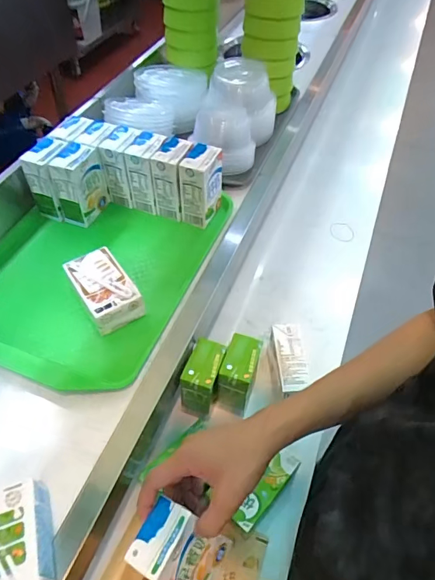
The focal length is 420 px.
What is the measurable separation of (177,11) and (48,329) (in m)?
0.654

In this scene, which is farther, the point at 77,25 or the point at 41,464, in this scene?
the point at 77,25

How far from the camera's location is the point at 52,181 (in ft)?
2.014

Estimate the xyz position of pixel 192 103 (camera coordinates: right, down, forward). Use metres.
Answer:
(-0.047, -0.353, 0.803)

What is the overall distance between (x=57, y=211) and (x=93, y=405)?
1.074ft

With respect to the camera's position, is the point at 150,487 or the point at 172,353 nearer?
the point at 150,487

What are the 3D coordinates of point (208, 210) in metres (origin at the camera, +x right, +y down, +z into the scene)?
(-0.013, -0.121, 0.647)

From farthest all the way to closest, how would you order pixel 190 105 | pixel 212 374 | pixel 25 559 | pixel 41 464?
pixel 190 105 > pixel 212 374 > pixel 41 464 > pixel 25 559

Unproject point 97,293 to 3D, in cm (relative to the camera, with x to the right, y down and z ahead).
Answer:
(-15.2, 0.5, 53.5)

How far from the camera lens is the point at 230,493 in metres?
0.375

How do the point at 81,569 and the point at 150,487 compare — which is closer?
the point at 150,487

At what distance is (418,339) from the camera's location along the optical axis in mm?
394

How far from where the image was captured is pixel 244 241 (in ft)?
2.456

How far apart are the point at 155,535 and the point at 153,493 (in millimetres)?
35

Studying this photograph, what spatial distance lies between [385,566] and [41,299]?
50.3cm

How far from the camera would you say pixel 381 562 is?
0.845 feet

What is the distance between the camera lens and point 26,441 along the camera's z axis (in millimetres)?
468

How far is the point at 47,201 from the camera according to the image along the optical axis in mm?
649

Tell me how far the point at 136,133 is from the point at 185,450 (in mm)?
471

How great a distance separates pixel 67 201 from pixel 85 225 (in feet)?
0.154

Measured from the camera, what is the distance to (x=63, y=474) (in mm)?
446

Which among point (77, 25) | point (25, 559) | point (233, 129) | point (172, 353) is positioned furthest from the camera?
point (77, 25)

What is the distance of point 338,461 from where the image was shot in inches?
14.01
